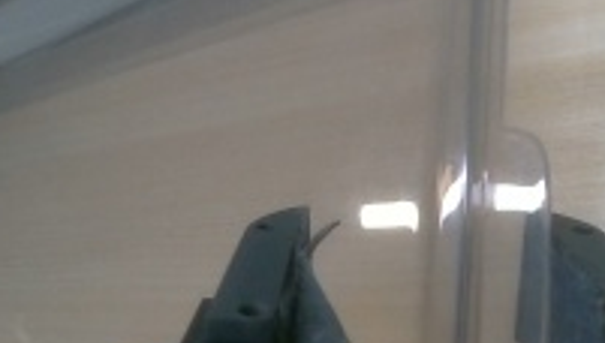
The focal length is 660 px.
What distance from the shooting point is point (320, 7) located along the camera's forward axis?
0.749ft

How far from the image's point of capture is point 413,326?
0.146 metres

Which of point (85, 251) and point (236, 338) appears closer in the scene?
point (236, 338)

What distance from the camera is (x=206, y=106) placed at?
0.240m

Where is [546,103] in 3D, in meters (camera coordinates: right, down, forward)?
(0.058, -0.016, 0.152)

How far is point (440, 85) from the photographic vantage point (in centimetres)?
17.9

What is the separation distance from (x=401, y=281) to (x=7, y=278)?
0.175 m

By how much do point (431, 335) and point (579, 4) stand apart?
0.302 feet

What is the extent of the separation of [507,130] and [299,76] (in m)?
0.084

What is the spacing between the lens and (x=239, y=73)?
0.782ft

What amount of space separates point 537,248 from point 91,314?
0.167 m

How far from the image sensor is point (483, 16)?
0.593 feet

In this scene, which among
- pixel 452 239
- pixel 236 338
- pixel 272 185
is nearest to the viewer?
pixel 236 338

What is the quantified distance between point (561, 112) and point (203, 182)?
4.73 inches

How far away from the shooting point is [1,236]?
0.281 metres

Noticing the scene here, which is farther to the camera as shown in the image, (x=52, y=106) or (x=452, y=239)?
(x=52, y=106)

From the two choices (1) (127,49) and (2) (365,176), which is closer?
(2) (365,176)

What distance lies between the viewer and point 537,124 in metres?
0.149

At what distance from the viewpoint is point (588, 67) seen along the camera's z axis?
0.499 feet

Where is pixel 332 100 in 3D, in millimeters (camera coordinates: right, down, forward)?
(10, -22, 204)

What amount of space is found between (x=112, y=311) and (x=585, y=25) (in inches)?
6.55

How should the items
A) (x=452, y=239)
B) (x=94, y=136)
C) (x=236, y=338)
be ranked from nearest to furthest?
(x=236, y=338)
(x=452, y=239)
(x=94, y=136)

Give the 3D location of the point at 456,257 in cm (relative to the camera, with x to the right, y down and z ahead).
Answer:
(3.5, 1.9, 14.4)
